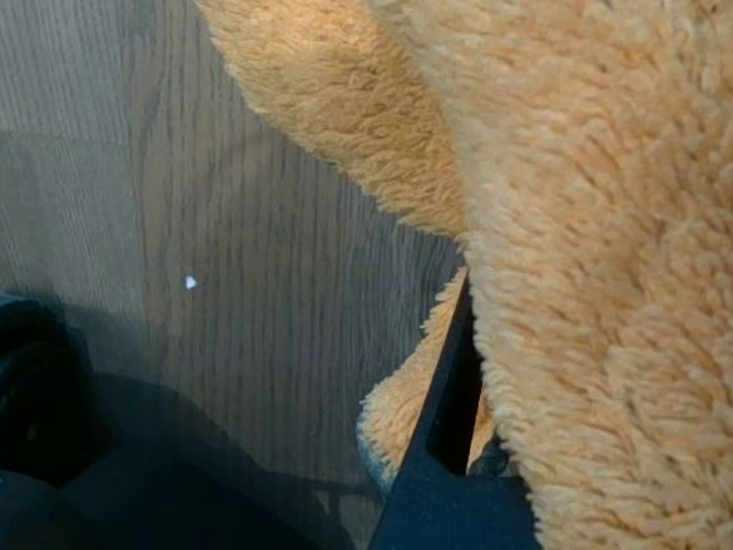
Q1. Not the pixel distance, the real one: how far is the point at <82, 518> from the point at <370, 221>?
1. 13 centimeters
2. 21 centimeters
A1. 2.

Q2. Distance between the point at <328, 226> and the point at <194, 353> please
1. 7 centimeters
2. 13 centimeters
A2. 2.

Q3. How far are the point at <196, 520> and the point at <325, 252> from each other?
1. 8 centimeters
2. 4 centimeters
3. 35 centimeters
4. 17 centimeters
A3. 4.

Q4. Is the point at <82, 518> located more distant from the camera compared to the point at <325, 252>?
1. No
2. Yes
A4. 1.

